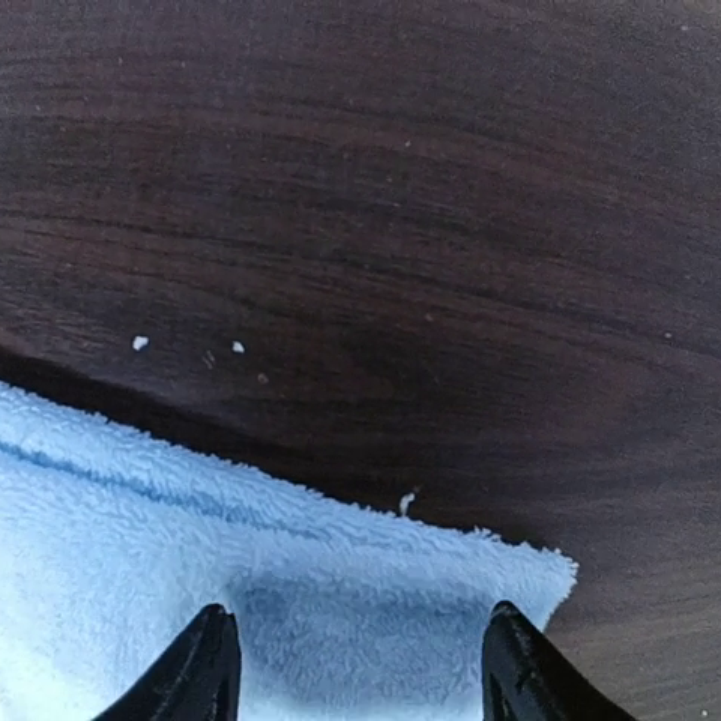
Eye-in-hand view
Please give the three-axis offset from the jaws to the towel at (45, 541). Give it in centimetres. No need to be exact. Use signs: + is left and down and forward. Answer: [7, -1, 1]
